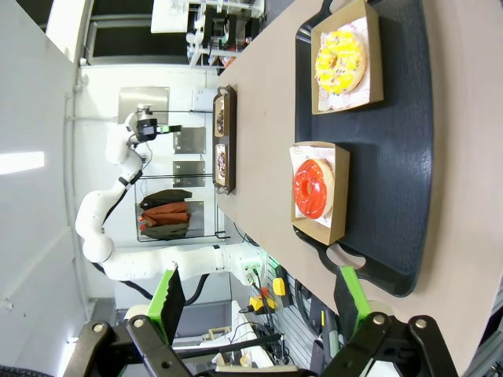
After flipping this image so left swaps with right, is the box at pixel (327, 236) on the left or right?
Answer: left
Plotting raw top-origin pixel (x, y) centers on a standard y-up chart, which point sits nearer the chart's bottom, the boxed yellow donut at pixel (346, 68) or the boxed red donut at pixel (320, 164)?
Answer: the boxed yellow donut
